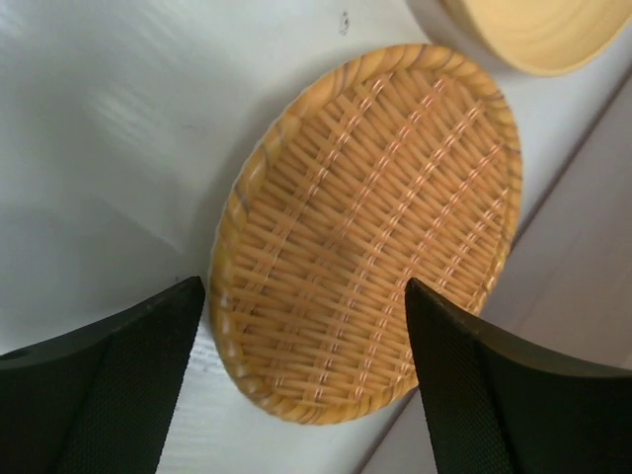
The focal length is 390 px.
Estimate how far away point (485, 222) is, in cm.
21.5
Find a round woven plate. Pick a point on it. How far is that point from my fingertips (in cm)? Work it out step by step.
Where the fingertips would meet: pixel (300, 284), depth ≈ 14.9 cm
Round woven plate: pixel (382, 182), depth ≈ 17.0 cm
Forward = object depth - fingertip depth = 17.0 - 14.9 = 2.1 cm
Right of the fingertips ≈ 3.5 cm
Down from the fingertips ≈ -4.2 cm
Total distance = √(forward² + right² + down²) = √(2.1² + 3.5² + (-4.2)²) = 5.9 cm
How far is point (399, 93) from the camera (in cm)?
15.1
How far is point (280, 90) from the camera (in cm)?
14.0
